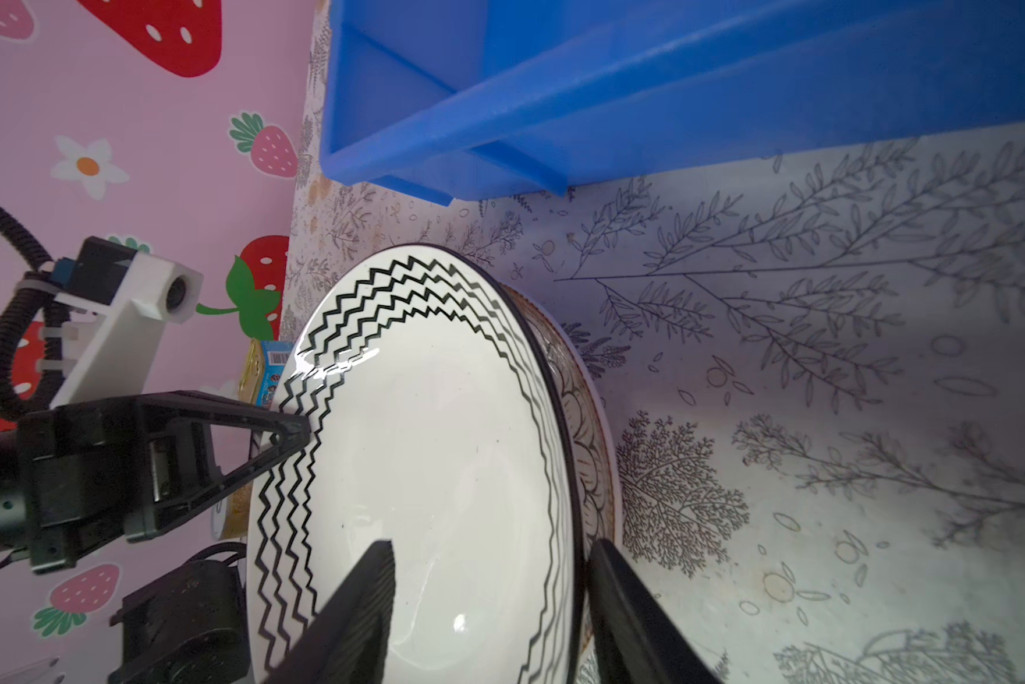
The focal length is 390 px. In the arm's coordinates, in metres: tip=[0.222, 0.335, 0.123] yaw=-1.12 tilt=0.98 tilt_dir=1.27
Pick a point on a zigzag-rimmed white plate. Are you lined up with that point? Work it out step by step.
Zigzag-rimmed white plate: at (433, 464)
Spot straight below the gripper: (605, 517)
Error right in the image ≈ -0.094 m
Error up in the image ≈ 0.006 m
Image right, in the arm's axes = (cos(yaw), sin(yaw)) = (cos(-1.12), sin(-1.12)) = (0.436, -0.900)
Image up, in the arm's axes = (-sin(yaw), cos(yaw)) = (0.900, 0.436)
Move = error right × image right + error up × image up = -0.094 × (0.436, -0.900) + 0.006 × (0.900, 0.436) = (-0.036, 0.087) m
New position = tip + move = (0.222, 0.335) + (-0.036, 0.087) = (0.186, 0.422) m
Distance to move = √((-0.036)² + 0.087²) = 0.094 m
Lined up (within 0.02 m)? 0.094 ≥ 0.02, so no
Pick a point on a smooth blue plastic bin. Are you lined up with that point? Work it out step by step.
Smooth blue plastic bin: at (495, 98)
Spot straight below the gripper: (605, 517)
Error right in the image ≈ -0.001 m
Error up in the image ≈ 0.118 m
Image right, in the arm's axes = (cos(yaw), sin(yaw)) = (cos(-1.12), sin(-1.12)) = (0.436, -0.900)
Image up, in the arm's axes = (-sin(yaw), cos(yaw)) = (0.900, 0.436)
Move = error right × image right + error up × image up = -0.001 × (0.436, -0.900) + 0.118 × (0.900, 0.436) = (0.106, 0.052) m
New position = tip + move = (0.222, 0.335) + (0.106, 0.052) = (0.328, 0.387) m
Distance to move = √(0.106² + 0.052²) = 0.118 m
Lined up (within 0.02 m)? 0.118 ≥ 0.02, so no
